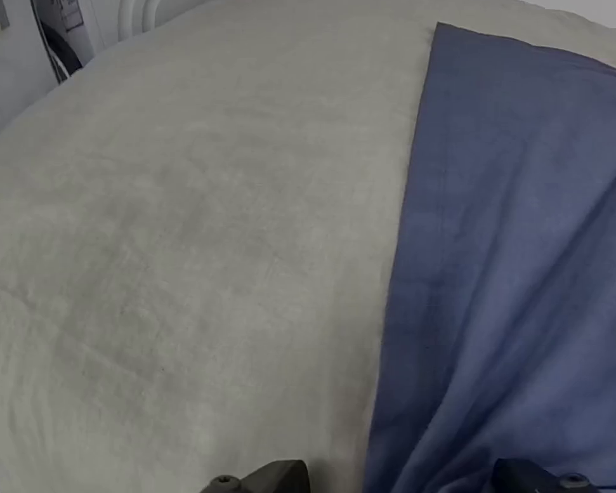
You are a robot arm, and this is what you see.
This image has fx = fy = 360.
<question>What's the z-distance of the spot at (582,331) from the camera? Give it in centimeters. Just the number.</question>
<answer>13.1</answer>
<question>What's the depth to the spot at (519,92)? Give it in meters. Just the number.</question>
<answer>0.272</answer>
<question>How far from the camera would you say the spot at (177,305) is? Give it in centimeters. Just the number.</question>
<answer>15.4</answer>
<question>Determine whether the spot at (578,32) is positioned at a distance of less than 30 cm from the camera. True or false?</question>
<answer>false</answer>
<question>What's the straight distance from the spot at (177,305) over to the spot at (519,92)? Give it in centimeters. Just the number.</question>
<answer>31.7</answer>
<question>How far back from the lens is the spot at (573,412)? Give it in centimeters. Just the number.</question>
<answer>11.1</answer>
